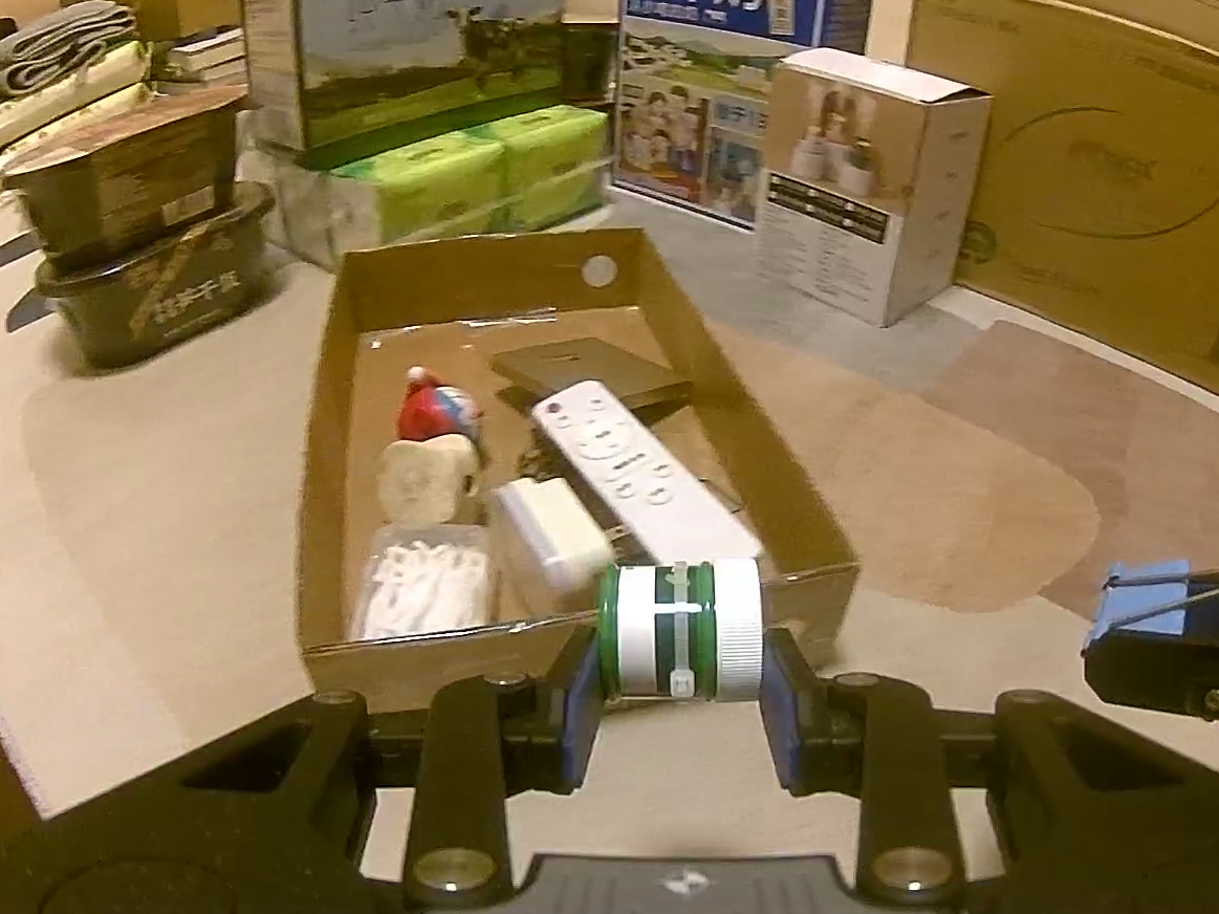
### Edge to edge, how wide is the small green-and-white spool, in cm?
2.9 centimetres

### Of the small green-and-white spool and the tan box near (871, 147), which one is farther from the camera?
the tan box

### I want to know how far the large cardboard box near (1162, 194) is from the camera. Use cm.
50.8 centimetres

